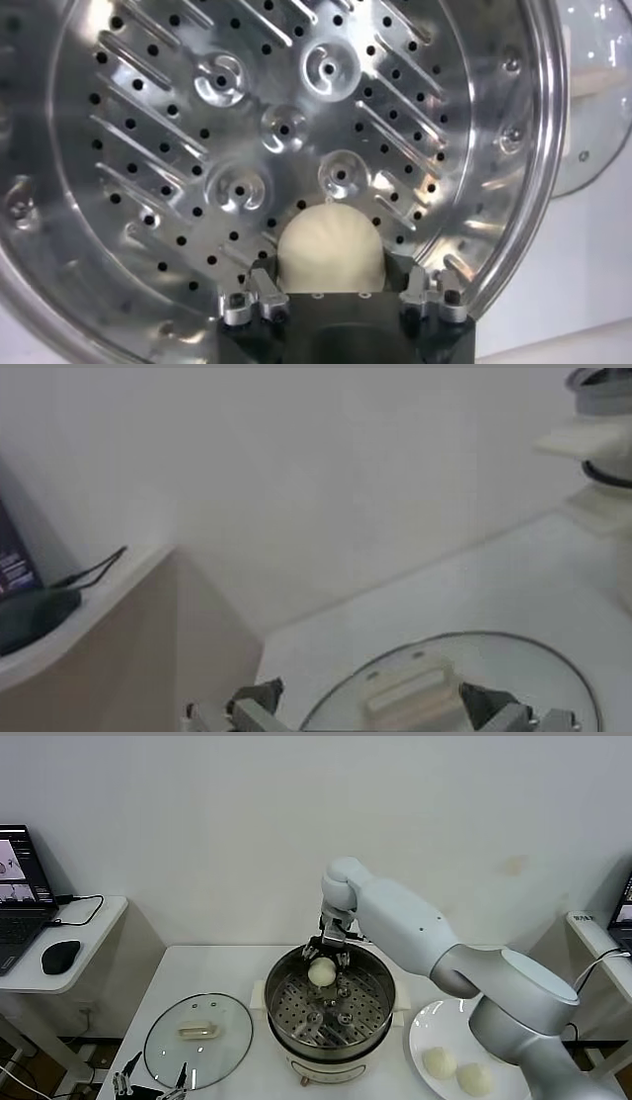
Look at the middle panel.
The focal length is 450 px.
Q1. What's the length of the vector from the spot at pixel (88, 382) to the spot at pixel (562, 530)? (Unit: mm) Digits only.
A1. 669

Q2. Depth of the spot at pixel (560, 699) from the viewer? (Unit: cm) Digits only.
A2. 34.5

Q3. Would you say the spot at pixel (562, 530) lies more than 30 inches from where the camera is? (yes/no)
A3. No

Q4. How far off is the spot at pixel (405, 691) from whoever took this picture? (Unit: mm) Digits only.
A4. 360

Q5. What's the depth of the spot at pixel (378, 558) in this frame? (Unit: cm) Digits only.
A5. 69.5

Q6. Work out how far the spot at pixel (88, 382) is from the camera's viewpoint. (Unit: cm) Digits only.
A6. 64.4

